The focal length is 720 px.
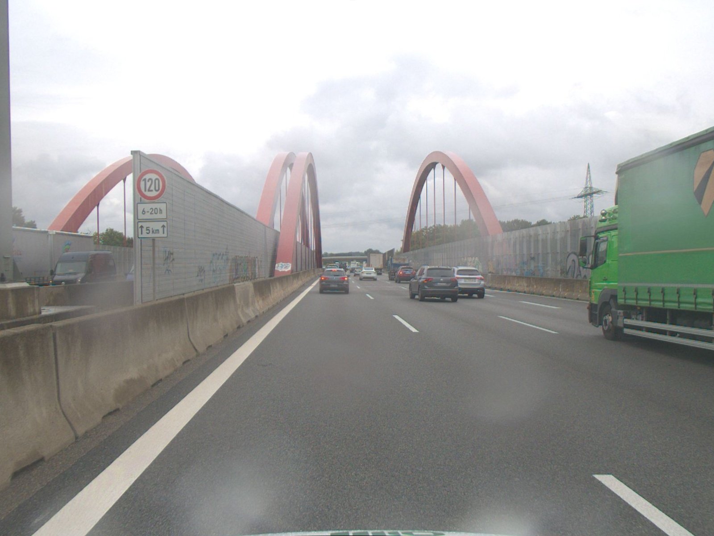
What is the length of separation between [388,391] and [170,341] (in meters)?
3.65

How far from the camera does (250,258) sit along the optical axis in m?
46.4

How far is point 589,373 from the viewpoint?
10.7m

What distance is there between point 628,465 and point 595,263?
11240 millimetres

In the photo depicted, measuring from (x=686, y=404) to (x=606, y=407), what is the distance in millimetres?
1040

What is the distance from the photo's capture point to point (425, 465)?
18.7ft

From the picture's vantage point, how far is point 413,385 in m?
9.63

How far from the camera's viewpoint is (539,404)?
27.2 feet

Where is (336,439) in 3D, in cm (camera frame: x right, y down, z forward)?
(-19, 147, 649)

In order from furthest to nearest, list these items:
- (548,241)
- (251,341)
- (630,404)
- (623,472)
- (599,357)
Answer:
(548,241), (251,341), (599,357), (630,404), (623,472)

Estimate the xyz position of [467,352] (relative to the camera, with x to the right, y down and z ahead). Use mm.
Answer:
(2058, 1487, 13417)

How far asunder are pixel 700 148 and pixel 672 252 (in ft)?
6.15

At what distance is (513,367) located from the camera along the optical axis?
11336 mm

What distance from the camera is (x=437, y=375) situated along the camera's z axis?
34.1ft

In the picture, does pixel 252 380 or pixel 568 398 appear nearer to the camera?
pixel 568 398

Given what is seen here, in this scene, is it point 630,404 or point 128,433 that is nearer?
point 128,433

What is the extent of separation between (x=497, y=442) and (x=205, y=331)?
8.16m

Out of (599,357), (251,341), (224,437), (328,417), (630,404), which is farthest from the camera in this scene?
(251,341)

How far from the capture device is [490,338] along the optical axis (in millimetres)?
16142

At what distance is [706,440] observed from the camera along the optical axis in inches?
259

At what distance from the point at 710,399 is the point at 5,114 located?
13.5 m

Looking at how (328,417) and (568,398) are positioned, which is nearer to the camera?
(328,417)

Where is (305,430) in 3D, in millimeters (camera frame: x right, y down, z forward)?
(-487, 1475, 6876)
